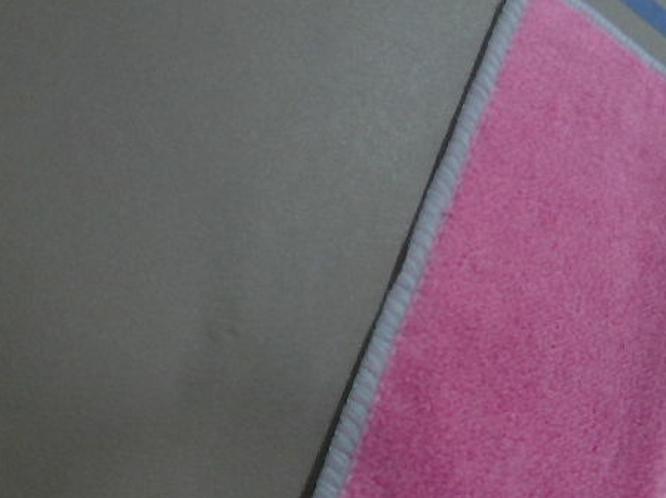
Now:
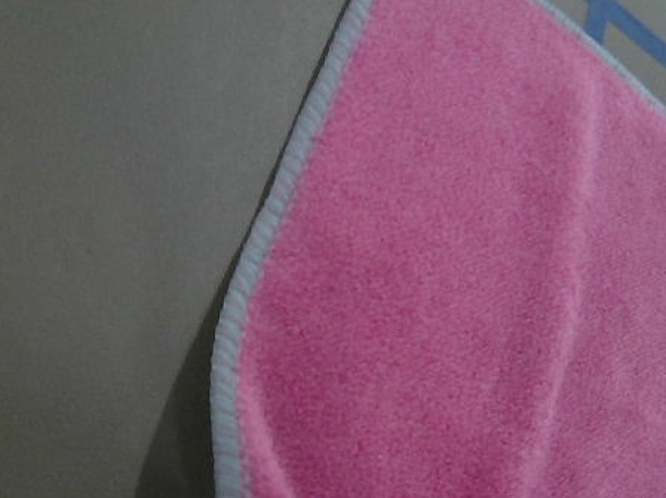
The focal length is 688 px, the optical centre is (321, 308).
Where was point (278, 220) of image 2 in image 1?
[410, 296]
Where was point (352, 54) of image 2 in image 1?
[479, 126]
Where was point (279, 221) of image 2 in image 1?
[411, 297]
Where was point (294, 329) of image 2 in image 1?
[426, 407]
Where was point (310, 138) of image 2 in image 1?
[440, 213]
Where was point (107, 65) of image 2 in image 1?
[252, 146]
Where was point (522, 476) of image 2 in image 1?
out of view
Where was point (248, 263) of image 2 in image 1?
[380, 341]
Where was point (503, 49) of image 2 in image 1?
[621, 115]
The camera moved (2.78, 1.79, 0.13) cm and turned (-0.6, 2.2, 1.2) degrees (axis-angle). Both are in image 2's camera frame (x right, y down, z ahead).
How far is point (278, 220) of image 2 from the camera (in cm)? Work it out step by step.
Match in image 1: (410, 296)
Lens distortion: small
Corrected for the turn = (410, 296) rotated by (0.6, -2.2, -1.2) degrees = (383, 287)
Shift in x = 383 - 278 = 105 px
Pixels from centre = 383 - 321 = 62 px
Depth = (focal length * move right - pixels from centre * move ahead) / shift = (688 * 2.78 - 62 * 0.13) / 105 = (1912.64 - 8.06) / 105 = 1904.58 / 105 = 18.1 cm
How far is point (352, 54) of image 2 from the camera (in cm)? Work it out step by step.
Match in image 1: (479, 126)
Lens distortion: small
Corrected for the turn = (479, 126) rotated by (0.6, -2.2, -1.2) degrees = (448, 117)
Shift in x = 448 - 352 = 96 px
Pixels from centre = 448 - 321 = 127 px
Depth = (focal length * move right - pixels from centre * move ahead) / shift = (688 * 2.78 - 127 * 0.13) / 96 = (1912.64 - 16.51) / 96 = 1896.13 / 96 = 19.8 cm
